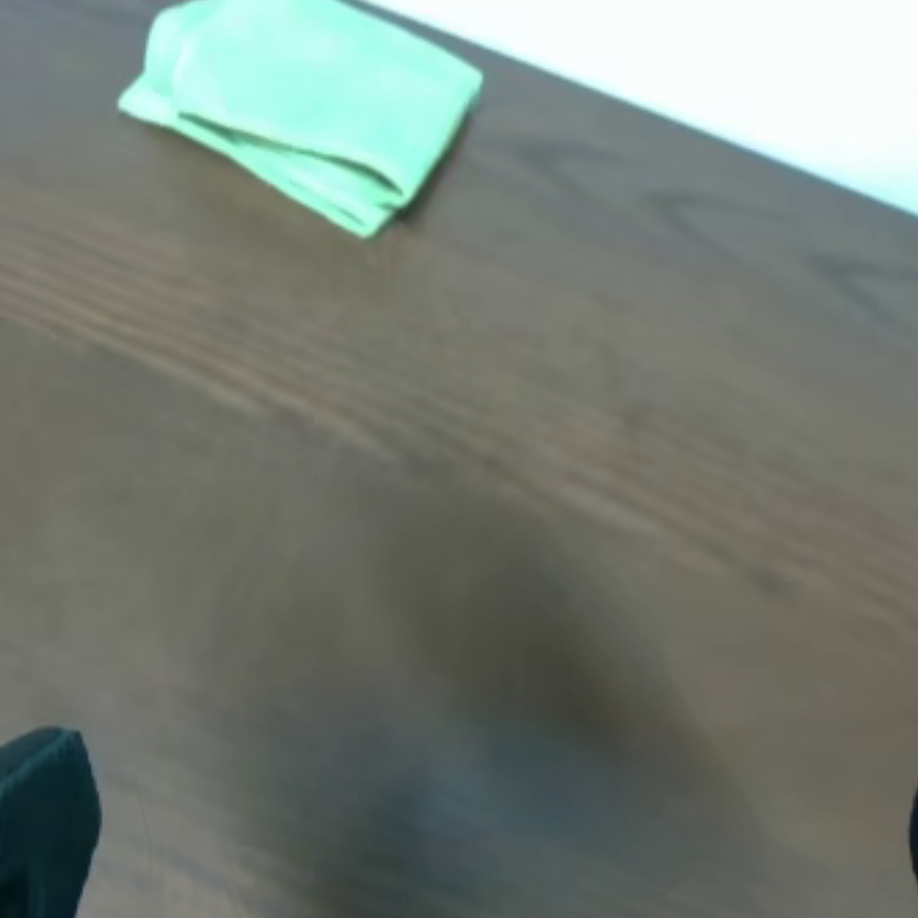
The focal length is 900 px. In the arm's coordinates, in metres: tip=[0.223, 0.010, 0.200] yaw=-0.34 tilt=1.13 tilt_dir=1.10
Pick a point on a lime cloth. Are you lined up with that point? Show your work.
Lime cloth: pixel (285, 78)
Spot straight below the gripper: below the picture
Error right in the picture ≈ -0.067 m
Error up in the picture ≈ 0.405 m
Picture right, in the arm's axes = (cos(yaw), sin(yaw)) = (cos(-0.34), sin(-0.34)) = (0.943, -0.333)
Picture up, in the arm's axes = (-sin(yaw), cos(yaw)) = (0.333, 0.943)
Move = error right · picture right + error up · picture up = -0.067 · (0.943, -0.333) + 0.405 · (0.333, 0.943) = (0.072, 0.404) m
New position = tip + move = (0.223, 0.010) + (0.072, 0.404) = (0.295, 0.414) m
Length of the move = √(0.072² + 0.404²) = 0.410 m
Lined up (within 0.02 m)? 0.410 ≥ 0.02, so no
